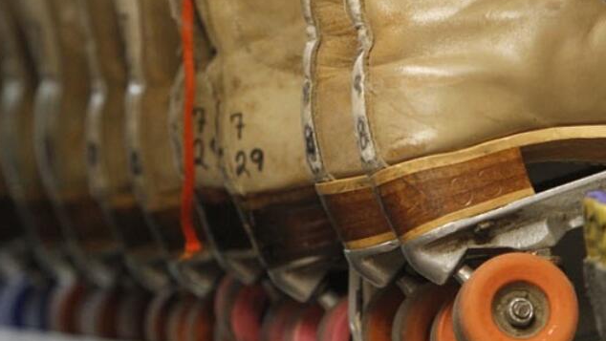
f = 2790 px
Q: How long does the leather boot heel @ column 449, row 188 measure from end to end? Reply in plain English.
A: Probably 0.07 m.
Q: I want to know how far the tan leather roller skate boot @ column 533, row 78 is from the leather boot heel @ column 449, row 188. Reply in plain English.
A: Roughly 0.07 m in a straight line.
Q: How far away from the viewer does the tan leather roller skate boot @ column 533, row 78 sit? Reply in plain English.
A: It's roughly 1.41 m from the lens.
